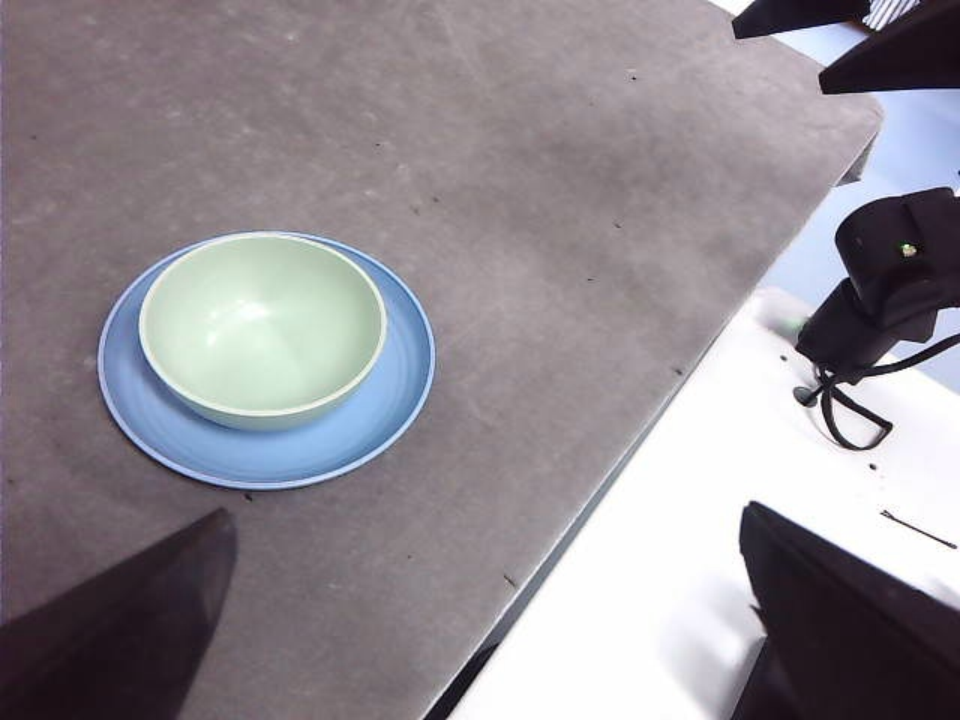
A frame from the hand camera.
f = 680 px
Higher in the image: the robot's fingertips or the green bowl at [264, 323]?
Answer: The green bowl at [264, 323] is higher in the image.
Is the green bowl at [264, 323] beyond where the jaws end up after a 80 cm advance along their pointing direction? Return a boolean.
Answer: False
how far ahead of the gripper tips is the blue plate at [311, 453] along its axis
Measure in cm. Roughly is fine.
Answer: Roughly 26 cm.
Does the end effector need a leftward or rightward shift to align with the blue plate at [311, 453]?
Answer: The answer is left.
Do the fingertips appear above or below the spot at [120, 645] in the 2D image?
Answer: The fingertips appear above the spot at [120, 645] in the 2D image.
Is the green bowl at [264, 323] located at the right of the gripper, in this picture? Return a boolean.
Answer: False
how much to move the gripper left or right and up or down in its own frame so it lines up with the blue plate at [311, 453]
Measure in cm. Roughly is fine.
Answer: Move 11 cm to the left and 13 cm down.
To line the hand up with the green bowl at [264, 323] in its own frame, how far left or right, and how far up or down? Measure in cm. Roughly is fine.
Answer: Aligning the claw with the green bowl at [264, 323] in the gripper frame takes 16 cm to the left and 7 cm down.
